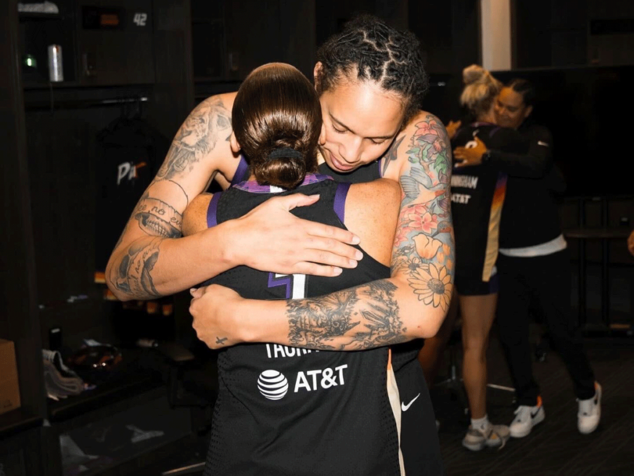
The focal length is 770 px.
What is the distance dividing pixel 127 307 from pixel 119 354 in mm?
382

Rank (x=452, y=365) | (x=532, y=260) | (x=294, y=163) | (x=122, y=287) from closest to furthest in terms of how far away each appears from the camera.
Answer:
(x=294, y=163) < (x=122, y=287) < (x=532, y=260) < (x=452, y=365)

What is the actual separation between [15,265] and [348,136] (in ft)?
6.71

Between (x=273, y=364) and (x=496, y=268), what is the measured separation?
8.34 ft

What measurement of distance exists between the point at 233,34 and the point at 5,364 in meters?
2.22

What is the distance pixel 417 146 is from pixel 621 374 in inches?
138

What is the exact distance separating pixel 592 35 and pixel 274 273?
16.8 ft

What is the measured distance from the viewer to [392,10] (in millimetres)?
4844

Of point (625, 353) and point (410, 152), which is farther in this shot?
point (625, 353)

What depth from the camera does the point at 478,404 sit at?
354 centimetres

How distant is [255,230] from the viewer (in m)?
1.28

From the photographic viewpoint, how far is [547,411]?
4.05 metres

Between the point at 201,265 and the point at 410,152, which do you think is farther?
the point at 410,152

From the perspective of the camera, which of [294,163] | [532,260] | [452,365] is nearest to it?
[294,163]

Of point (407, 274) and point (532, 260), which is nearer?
point (407, 274)

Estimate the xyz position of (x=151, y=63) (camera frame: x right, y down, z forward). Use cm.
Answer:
(-84, -88, 390)

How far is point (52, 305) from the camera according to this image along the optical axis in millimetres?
3906

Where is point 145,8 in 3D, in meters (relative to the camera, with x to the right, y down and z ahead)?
(-0.86, -1.15, 3.87)

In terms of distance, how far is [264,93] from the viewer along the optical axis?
124 centimetres

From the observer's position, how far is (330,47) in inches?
57.9

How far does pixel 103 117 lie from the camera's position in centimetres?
404

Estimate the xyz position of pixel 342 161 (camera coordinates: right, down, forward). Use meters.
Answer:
(0.05, -0.15, 1.50)

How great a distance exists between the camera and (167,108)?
153 inches
